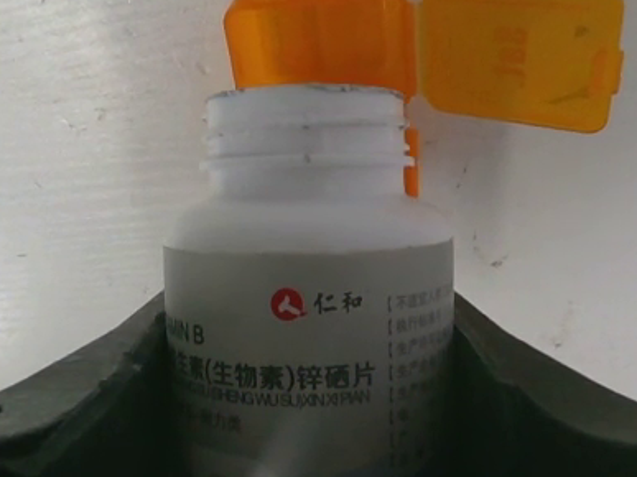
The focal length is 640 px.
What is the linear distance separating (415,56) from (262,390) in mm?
76

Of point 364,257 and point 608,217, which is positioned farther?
point 608,217

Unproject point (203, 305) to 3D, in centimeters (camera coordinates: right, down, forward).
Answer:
(-1.7, 1.0, 9.7)

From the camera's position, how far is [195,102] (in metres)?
0.164

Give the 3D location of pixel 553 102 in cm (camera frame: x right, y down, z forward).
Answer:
(4.6, -2.7, 12.4)

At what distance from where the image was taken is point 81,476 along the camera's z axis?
0.068 metres

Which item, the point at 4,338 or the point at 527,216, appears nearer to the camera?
the point at 527,216

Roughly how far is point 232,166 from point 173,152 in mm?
77

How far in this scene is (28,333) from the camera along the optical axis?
0.210m

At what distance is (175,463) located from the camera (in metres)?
0.107

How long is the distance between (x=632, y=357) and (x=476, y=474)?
15.1 cm

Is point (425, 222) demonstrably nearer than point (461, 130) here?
Yes

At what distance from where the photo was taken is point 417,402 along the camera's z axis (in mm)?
99

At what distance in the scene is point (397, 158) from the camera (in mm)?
104

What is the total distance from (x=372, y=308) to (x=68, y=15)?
0.357 feet

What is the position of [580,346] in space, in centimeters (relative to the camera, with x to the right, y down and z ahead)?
(8.8, 3.6, 21.5)

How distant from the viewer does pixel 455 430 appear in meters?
0.109

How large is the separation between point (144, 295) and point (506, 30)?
5.27 inches

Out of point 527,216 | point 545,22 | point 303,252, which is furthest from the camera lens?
point 527,216

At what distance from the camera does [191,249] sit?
3.86 inches

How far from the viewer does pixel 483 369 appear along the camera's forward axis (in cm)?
9.2

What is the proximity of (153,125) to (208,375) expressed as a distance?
0.296 feet

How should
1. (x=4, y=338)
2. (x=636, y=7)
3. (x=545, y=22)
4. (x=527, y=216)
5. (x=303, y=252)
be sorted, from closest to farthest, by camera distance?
(x=303, y=252)
(x=545, y=22)
(x=636, y=7)
(x=527, y=216)
(x=4, y=338)
